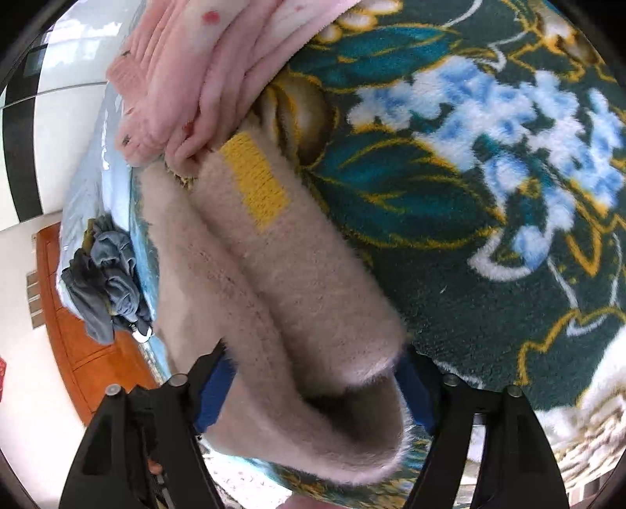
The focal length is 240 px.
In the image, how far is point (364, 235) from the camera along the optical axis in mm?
114

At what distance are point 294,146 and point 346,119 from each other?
3.7 cm

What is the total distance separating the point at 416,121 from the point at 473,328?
9.6cm

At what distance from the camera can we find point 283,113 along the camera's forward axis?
12.4 centimetres

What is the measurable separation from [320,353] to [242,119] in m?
0.152

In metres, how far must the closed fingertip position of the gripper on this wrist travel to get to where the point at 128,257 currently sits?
0.576

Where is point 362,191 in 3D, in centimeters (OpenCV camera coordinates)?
(2.5, -3.7, 10.9)

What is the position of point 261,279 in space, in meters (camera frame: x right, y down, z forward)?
(-0.023, 0.006, 0.112)

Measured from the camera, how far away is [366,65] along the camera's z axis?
3.35 inches

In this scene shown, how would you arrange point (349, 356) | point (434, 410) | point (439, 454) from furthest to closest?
point (349, 356)
point (434, 410)
point (439, 454)

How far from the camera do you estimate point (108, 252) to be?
446 millimetres

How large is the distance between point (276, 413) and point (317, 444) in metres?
0.025

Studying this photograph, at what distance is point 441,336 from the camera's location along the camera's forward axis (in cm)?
10.0

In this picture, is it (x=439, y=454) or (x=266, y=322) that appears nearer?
(x=439, y=454)

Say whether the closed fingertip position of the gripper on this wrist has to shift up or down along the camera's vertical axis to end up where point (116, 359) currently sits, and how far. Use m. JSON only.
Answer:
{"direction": "down", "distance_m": 0.485}

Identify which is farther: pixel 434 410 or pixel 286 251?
pixel 286 251

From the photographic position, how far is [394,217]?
10.3cm

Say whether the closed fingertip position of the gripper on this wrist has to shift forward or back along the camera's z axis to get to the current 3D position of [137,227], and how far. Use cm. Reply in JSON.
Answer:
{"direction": "forward", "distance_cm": 27.5}

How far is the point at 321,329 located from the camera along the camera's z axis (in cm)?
10.0

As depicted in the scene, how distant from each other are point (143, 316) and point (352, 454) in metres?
0.662

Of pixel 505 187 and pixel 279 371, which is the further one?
pixel 279 371

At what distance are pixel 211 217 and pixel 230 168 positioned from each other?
1.12 inches

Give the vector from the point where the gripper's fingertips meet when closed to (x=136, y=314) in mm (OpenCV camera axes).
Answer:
(-481, 91, 393)

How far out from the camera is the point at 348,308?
9.7 centimetres

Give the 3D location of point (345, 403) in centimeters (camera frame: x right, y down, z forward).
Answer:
(1.8, 6.8, 10.5)

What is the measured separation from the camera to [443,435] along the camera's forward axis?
1.86 inches

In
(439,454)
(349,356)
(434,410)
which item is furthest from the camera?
(349,356)
